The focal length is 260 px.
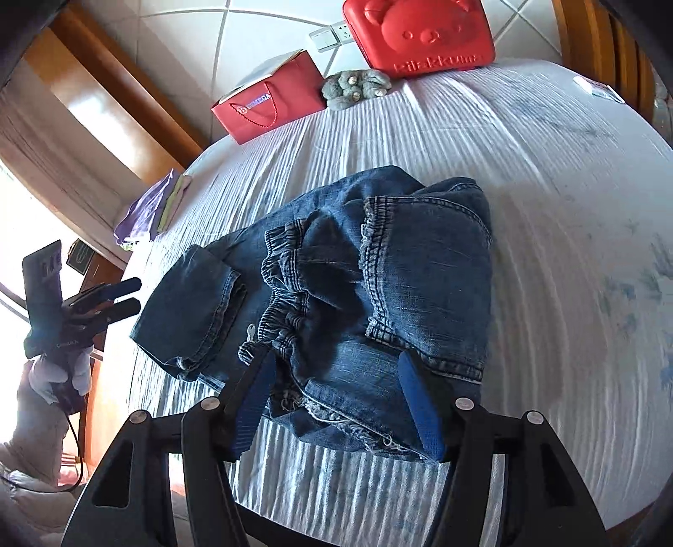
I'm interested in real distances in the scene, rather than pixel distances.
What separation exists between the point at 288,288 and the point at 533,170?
0.293 metres

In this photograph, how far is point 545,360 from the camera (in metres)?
0.138

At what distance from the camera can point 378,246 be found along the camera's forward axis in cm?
16.2

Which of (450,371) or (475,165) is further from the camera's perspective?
(475,165)

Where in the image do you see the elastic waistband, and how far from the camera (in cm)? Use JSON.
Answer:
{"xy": [286, 295], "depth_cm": 20.0}

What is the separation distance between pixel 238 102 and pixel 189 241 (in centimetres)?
34.5

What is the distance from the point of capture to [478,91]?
1.024 feet

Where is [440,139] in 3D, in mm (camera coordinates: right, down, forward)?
(143, -195, 288)

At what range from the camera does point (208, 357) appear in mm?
264

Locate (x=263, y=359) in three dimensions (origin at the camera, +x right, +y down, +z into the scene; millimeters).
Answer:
(-28, 30, 98)

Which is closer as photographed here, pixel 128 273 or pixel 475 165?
pixel 475 165

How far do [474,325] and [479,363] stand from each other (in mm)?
24

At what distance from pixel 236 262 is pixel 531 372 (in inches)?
13.24

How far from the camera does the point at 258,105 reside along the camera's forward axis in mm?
476

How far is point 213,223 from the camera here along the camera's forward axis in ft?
1.421

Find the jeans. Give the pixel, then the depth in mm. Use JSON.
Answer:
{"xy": [379, 286], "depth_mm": 157}

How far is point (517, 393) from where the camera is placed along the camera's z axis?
0.456ft

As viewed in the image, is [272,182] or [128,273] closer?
[272,182]

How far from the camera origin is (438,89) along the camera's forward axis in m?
0.358
